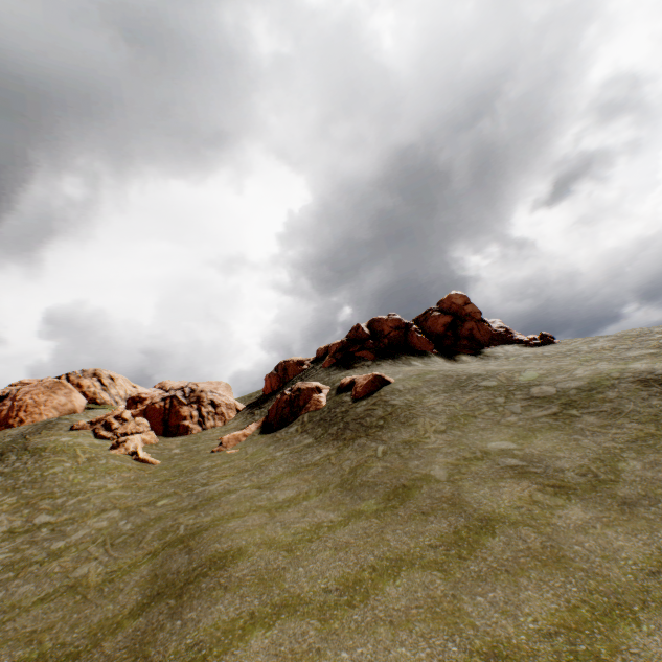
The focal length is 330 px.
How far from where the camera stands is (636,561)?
7323 millimetres

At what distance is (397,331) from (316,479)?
21.4m

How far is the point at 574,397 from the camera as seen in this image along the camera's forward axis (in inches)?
640

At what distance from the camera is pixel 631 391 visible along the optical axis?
1519 cm

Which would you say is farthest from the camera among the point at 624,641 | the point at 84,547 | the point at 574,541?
the point at 84,547

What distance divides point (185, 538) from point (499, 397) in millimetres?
16561

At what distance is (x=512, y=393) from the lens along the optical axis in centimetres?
1865

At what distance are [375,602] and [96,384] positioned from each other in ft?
218

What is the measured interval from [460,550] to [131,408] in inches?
1534

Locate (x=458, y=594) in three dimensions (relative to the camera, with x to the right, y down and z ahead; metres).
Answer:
(2.73, 5.65, 7.12)

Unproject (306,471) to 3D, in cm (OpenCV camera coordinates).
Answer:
(-119, 703, 1662)

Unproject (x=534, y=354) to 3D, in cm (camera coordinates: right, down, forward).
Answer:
(1896, 224, 3111)

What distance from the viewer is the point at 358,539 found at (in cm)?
982

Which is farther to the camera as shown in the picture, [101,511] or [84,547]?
[101,511]

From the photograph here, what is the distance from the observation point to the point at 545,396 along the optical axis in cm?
1725

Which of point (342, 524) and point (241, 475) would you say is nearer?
point (342, 524)

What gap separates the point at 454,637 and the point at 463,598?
104cm

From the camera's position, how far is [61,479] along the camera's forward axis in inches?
807

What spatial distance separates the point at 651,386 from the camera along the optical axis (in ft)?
49.4

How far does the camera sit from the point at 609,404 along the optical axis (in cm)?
1492

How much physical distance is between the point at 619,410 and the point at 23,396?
162ft

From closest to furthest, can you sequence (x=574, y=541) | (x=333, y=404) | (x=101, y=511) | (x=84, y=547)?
(x=574, y=541) → (x=84, y=547) → (x=101, y=511) → (x=333, y=404)

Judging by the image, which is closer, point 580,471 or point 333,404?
point 580,471
